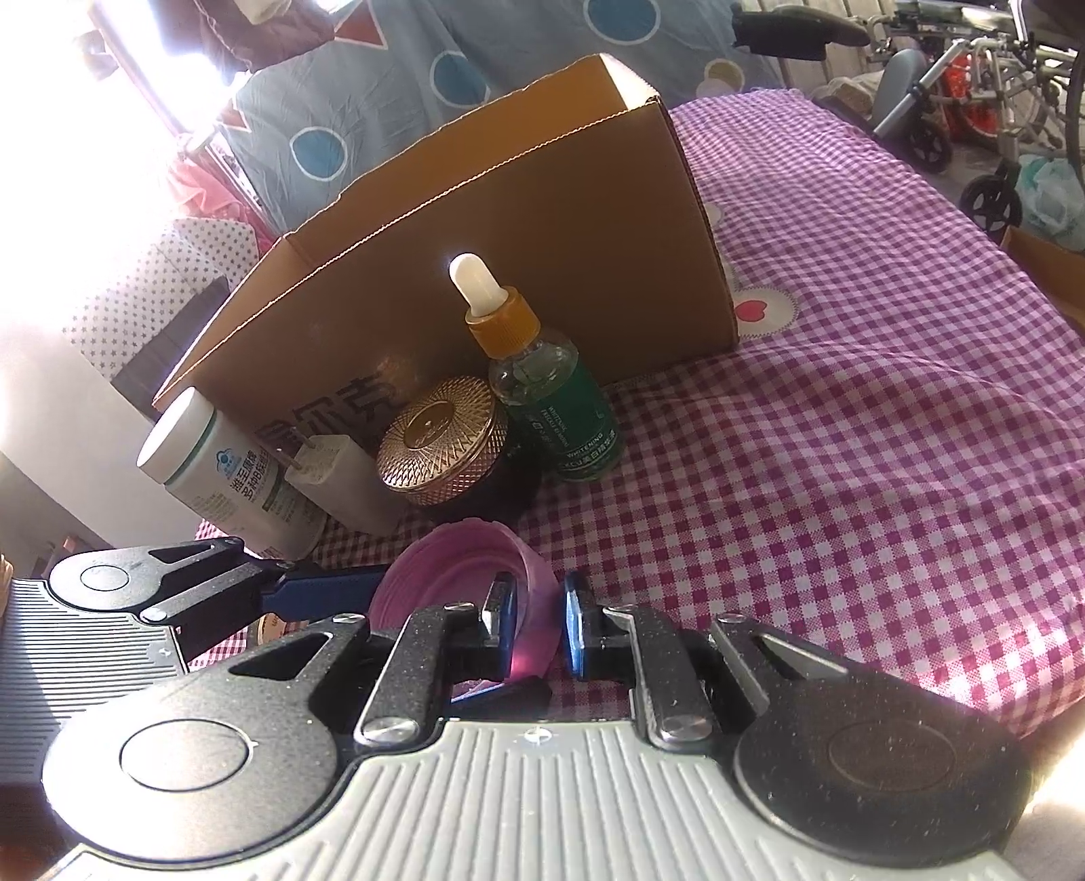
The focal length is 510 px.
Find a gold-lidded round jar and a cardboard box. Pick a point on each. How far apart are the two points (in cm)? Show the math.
Gold-lidded round jar: at (454, 454), depth ≈ 17.1 cm
Cardboard box: at (563, 181), depth ≈ 14.5 cm
Difference across the image ≈ 9.4 cm
Depth difference = 17.1 - 14.5 = 2.6 cm
Total distance = √(difference across the image² + depth difference²) = √(9.4² + 2.6²) = 9.8 cm
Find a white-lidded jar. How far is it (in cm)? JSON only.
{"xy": [197, 454], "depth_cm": 19.5}
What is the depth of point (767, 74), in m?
1.012
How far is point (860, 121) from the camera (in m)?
0.609
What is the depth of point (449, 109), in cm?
120.3
